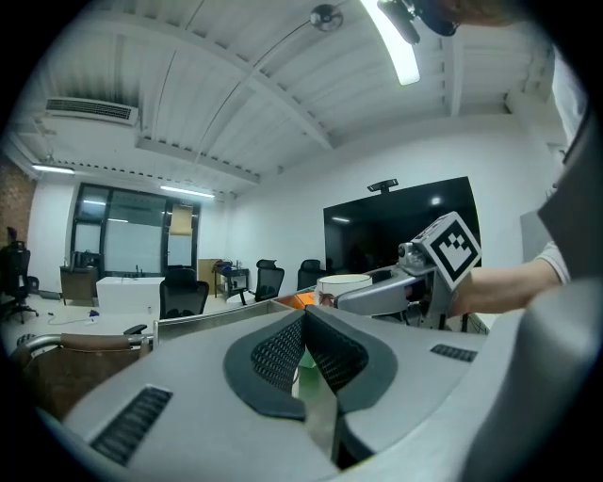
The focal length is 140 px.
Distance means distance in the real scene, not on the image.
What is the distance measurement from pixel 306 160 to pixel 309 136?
15.92 inches

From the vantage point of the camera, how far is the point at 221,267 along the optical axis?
281.2 centimetres

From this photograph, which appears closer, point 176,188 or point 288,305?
point 288,305

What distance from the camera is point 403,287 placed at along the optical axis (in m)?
0.122

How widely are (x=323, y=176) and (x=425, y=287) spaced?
2022mm

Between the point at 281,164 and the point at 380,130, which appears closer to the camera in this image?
the point at 380,130

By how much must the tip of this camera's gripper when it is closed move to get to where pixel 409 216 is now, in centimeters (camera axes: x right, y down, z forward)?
(72.6, -21.0, 73.2)

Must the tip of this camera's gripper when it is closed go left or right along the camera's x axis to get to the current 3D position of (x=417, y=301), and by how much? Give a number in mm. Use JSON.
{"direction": "right", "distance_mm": 117}

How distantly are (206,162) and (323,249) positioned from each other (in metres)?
2.428

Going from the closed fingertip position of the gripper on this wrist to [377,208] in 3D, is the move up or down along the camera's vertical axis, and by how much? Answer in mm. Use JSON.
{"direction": "up", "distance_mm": 294}

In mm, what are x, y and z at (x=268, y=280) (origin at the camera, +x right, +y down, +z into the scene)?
(-485, 575, 1935)

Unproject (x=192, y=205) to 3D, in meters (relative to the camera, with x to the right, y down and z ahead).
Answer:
(-2.903, -0.893, 3.122)

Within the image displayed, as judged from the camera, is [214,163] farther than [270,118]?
Yes

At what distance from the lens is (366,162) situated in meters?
1.518

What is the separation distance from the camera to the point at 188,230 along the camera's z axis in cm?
306.0

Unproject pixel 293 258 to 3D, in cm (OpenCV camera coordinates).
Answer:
(-14.8, 28.8, 214.2)

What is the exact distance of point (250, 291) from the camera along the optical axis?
227.2cm

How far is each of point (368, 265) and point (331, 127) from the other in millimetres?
1786

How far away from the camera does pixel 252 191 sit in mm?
2962

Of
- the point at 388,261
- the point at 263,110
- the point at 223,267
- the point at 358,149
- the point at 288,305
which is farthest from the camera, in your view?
the point at 223,267

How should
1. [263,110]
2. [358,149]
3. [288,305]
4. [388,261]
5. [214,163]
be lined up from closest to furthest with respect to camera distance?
1. [288,305]
2. [388,261]
3. [263,110]
4. [358,149]
5. [214,163]

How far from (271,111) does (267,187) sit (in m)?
1.473

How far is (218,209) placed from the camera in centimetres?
351.4

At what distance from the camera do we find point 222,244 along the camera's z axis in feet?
11.662

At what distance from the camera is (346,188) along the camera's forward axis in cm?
168.7

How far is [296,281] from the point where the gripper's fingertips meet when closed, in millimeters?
2053

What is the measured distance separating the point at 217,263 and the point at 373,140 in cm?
377.4
